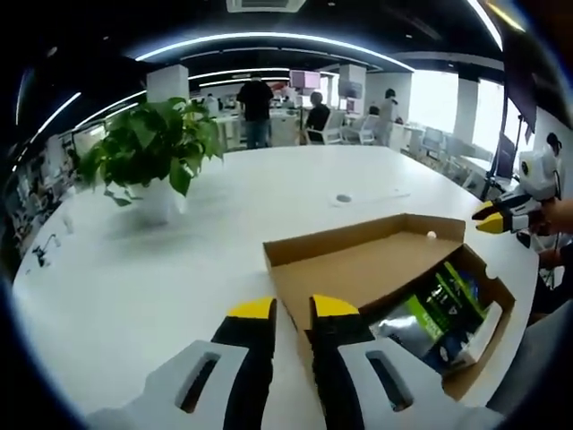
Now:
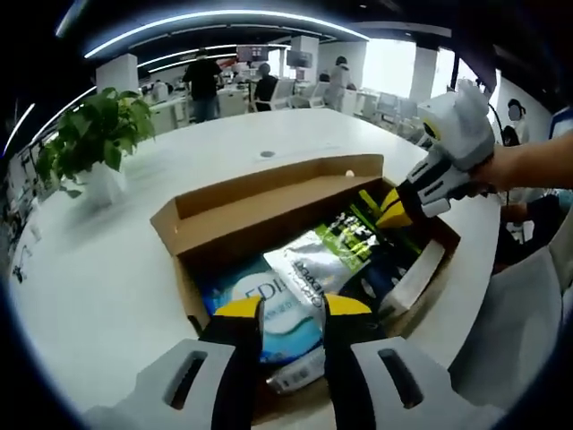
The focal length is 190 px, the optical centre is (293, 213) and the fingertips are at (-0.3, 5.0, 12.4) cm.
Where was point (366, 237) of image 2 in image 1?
[447, 307]
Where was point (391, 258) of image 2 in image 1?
[463, 324]
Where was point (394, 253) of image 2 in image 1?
[465, 319]
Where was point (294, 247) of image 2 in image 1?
[389, 320]
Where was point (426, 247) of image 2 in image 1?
[489, 311]
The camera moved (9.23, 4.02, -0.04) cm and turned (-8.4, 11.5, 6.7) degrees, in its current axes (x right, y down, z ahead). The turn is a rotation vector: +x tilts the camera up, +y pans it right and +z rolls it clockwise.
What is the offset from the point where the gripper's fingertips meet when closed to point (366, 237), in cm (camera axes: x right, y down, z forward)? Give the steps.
Same point in image 1: (447, 307)
Lens distortion: too large to triangulate
Depth by eye ≈ 21.1 cm
Right of the camera ≈ 8.6 cm
Down from the camera ≈ 2.9 cm
From the fingertips = (right, down, depth) - fingertips = (8.6, 2.9, 21.1) - (-0.3, 5.0, 12.4) = (8.9, -2.1, 8.7) cm
Would closing now pinch that exact spot? no
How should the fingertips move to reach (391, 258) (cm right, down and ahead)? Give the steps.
Same point in image 1: (463, 324)
Lens distortion: too large to triangulate
Depth by eye ≈ 19.5 cm
Right of the camera ≈ 11.4 cm
Down from the camera ≈ 5.2 cm
From the fingertips = (right, down, depth) - fingertips = (11.4, 5.2, 19.5) - (-0.3, 5.0, 12.4) = (11.7, 0.2, 7.1) cm
Would closing now pinch that exact spot? no
